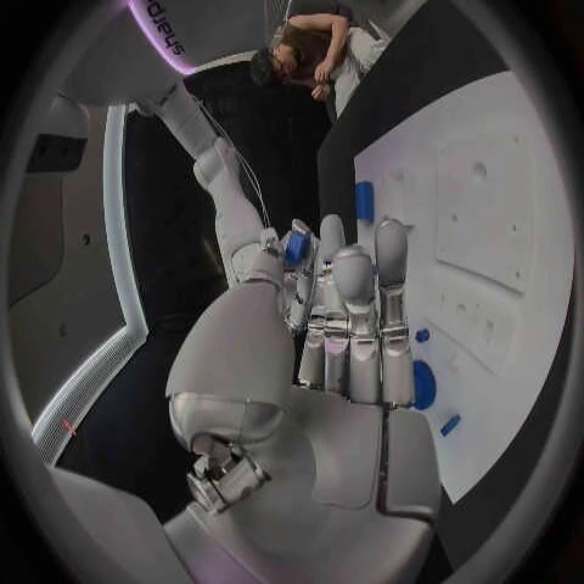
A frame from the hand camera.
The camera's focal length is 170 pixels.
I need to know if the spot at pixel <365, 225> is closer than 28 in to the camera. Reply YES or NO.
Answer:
YES
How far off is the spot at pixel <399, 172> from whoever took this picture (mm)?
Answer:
~192 mm
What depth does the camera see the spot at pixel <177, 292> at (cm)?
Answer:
~128.1 cm
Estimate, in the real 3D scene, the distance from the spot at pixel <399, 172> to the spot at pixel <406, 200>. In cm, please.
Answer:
~4.0 cm
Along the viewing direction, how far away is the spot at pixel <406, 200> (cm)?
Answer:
~18.6 cm
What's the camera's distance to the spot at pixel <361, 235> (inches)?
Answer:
~13.2 in
